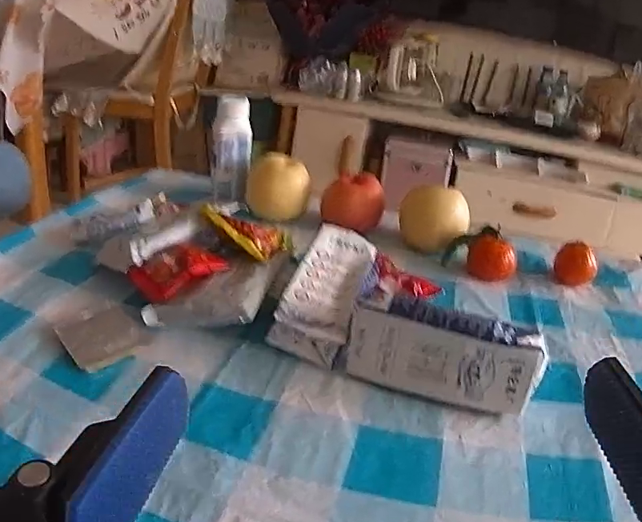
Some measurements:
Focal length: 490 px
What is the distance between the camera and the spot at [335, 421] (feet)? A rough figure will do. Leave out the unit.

1

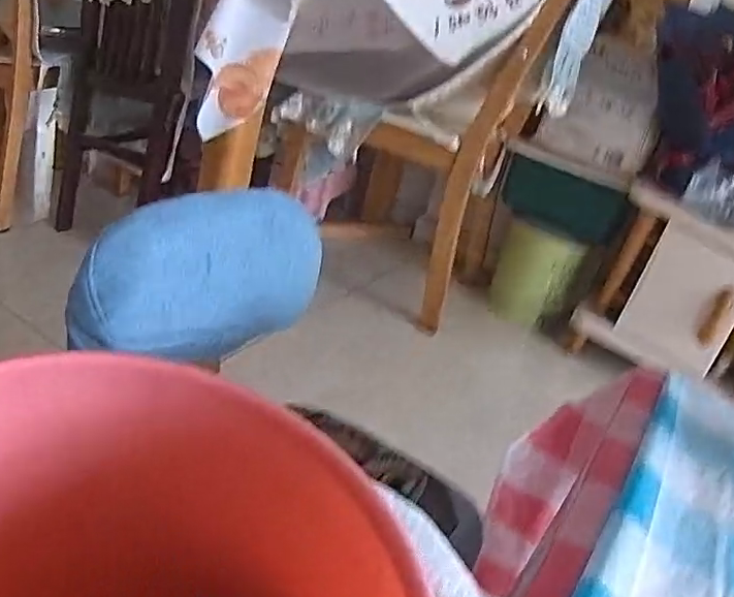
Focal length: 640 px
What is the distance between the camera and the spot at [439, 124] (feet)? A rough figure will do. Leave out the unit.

4

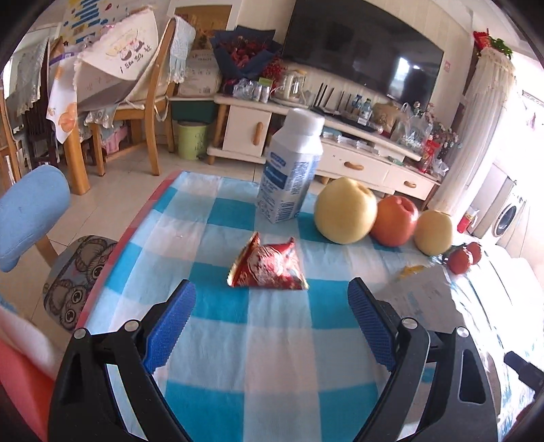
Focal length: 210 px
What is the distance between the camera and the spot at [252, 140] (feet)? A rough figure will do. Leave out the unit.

4

